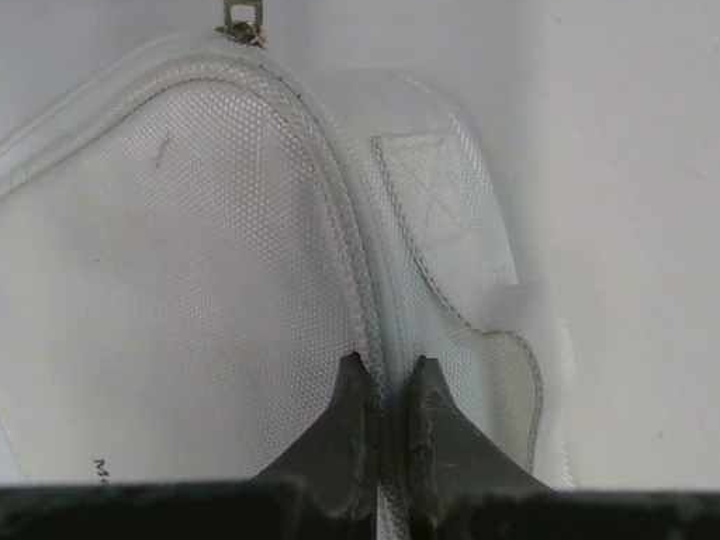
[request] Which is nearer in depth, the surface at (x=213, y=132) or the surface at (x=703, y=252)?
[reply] That's the surface at (x=213, y=132).
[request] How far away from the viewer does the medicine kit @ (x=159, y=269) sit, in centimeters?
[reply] Looks like 16.1 cm.
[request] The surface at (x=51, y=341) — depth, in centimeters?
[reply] The surface at (x=51, y=341) sits about 18.8 cm away.
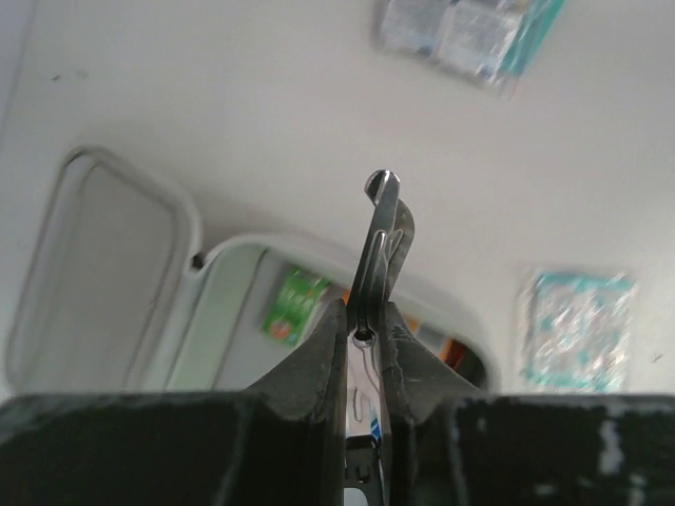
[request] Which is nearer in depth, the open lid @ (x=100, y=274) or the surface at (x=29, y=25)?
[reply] That's the open lid @ (x=100, y=274).
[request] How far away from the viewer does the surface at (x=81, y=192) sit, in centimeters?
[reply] Looks like 40.9 cm.
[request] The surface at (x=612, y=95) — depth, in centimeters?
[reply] The surface at (x=612, y=95) sits about 32.7 cm away.
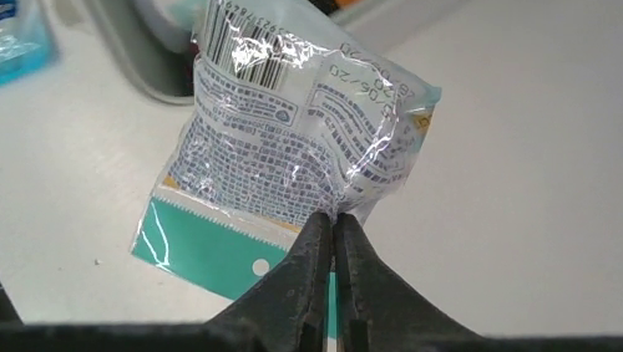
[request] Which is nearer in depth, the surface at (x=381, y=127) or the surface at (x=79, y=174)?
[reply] That's the surface at (x=381, y=127).
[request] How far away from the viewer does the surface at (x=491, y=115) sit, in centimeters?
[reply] Looks like 31.7 cm.
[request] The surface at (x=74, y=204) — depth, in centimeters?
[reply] The surface at (x=74, y=204) sits about 36.7 cm away.
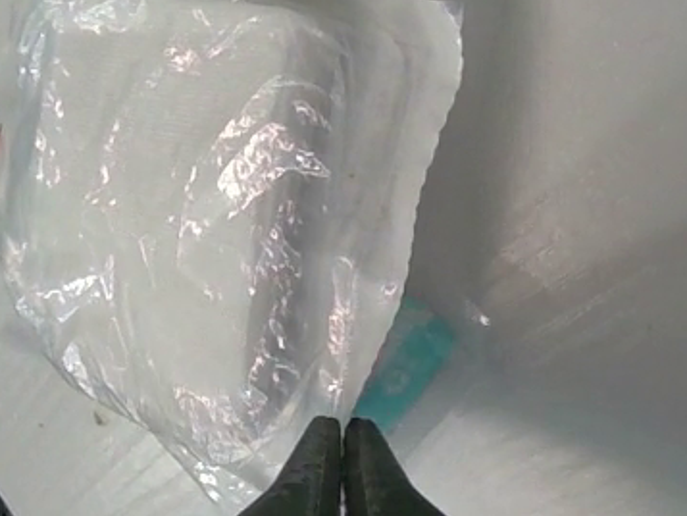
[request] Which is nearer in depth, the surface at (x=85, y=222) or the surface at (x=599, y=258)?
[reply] That's the surface at (x=599, y=258).
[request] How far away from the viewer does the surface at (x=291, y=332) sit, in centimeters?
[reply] Looks like 15.4 cm.
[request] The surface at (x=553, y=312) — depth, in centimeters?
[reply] The surface at (x=553, y=312) sits about 13.9 cm away.
